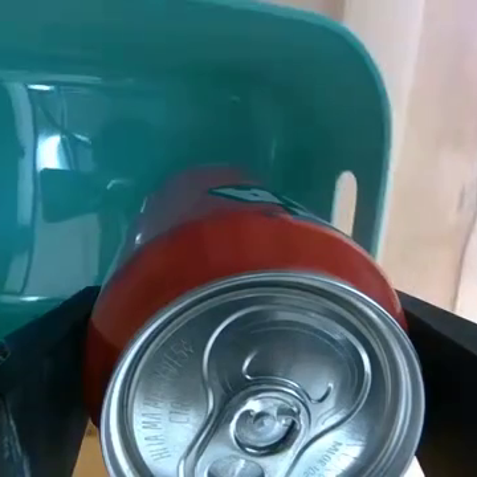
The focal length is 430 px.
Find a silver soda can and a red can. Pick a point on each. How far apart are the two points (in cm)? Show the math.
Silver soda can: at (265, 388), depth ≈ 7.4 cm
Red can: at (221, 229), depth ≈ 7.9 cm
Gap in the image plane ≈ 2.8 cm
Depth gap = 7.9 - 7.4 = 0.5 cm
Total distance = sqrt(gap in the image plane^2 + depth gap^2) = sqrt(2.8^2 + 0.5^2) = 2.8 cm
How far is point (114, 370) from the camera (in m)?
0.069
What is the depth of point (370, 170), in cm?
16.2
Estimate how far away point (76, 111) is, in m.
0.203
